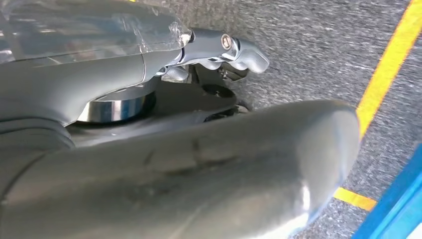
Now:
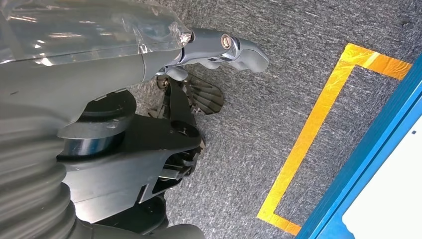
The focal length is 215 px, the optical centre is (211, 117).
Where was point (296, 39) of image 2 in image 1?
out of view
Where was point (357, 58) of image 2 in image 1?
out of view
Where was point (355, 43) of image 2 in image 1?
out of view
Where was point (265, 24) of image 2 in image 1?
out of view
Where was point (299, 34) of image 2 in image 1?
out of view
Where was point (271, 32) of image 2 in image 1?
out of view
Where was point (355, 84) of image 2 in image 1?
out of view
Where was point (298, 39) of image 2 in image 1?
out of view
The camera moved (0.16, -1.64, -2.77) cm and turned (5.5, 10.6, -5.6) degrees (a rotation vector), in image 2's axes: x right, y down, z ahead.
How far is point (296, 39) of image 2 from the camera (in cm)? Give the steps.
Match in image 1: out of view, so can't triangulate
Depth by eye ~ 57.7 cm
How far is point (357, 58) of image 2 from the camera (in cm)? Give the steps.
Match in image 1: out of view, so can't triangulate
Depth by eye ~ 57.2 cm
